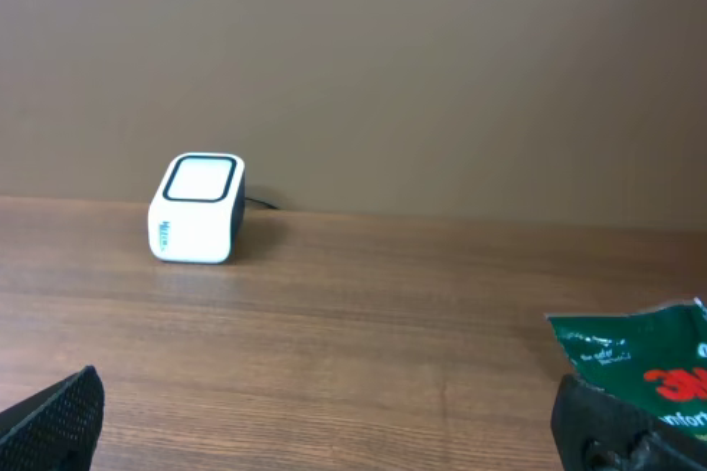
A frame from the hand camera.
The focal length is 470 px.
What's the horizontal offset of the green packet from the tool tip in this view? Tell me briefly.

Close to 25.9cm right.

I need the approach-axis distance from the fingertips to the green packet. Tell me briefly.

21.7cm ahead.

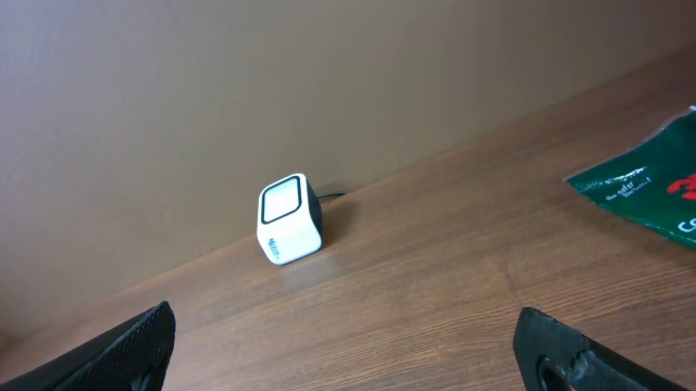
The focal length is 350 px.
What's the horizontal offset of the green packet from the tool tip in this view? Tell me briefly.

Close to 26.4cm right.

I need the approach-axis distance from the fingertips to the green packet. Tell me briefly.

21.8cm ahead.

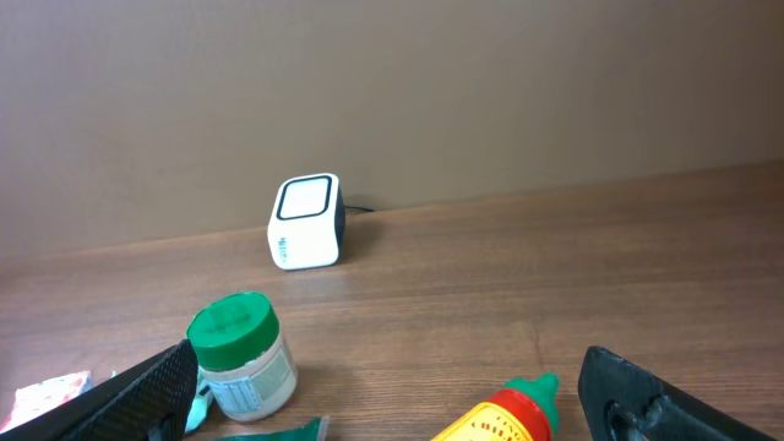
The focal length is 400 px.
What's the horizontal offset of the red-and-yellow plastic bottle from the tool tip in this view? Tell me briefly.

Close to 7.3cm right.

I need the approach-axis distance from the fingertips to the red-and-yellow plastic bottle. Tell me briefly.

8.7cm ahead.

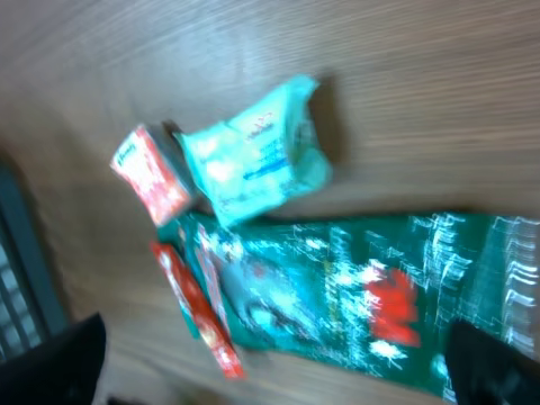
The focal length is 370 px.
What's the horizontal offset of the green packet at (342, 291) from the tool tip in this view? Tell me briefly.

Close to 4.7cm right.

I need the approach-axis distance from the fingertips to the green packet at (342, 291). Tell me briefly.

14.0cm ahead.

